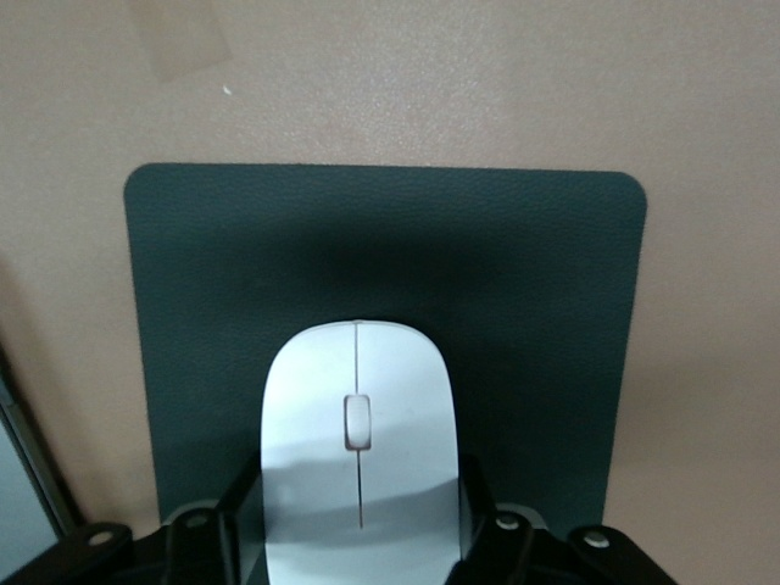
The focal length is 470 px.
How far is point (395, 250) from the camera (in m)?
0.150
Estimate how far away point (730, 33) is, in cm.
13.6
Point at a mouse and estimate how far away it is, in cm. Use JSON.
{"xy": [358, 438], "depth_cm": 13.6}
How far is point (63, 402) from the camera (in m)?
0.161
